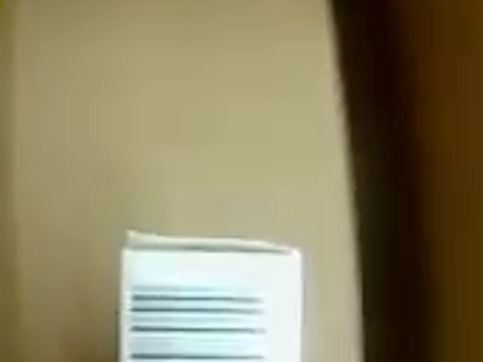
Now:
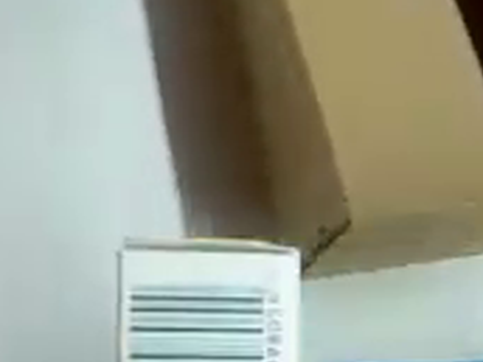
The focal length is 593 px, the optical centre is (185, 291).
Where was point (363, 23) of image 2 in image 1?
hidden
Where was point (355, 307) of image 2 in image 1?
out of view
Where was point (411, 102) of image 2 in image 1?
out of view
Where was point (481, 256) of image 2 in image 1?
out of view
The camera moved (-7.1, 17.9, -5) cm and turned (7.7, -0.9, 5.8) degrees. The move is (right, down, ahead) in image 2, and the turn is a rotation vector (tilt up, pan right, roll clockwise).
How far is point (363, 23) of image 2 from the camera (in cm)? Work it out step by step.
Same point in image 1: hidden, so can't triangulate
Estimated depth ≈ 25.5 cm
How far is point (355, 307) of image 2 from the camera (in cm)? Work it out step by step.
Same point in image 1: out of view, so can't triangulate
Estimated depth ≈ 23.5 cm
